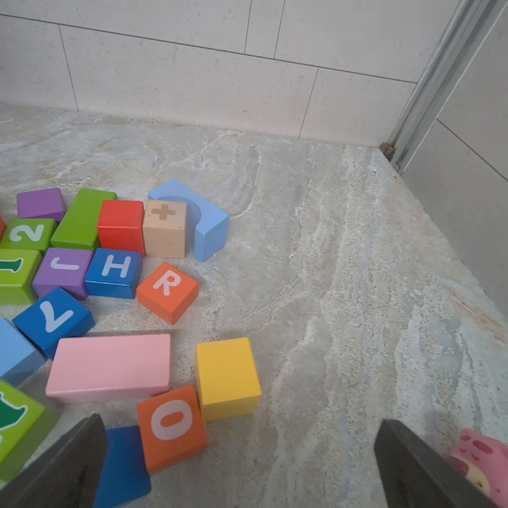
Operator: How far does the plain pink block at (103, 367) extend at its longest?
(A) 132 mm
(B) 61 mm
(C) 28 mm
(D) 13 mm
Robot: B
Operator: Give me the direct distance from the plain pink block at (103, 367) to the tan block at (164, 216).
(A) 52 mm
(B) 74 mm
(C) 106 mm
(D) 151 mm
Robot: C
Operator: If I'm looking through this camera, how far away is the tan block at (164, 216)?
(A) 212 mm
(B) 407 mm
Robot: A
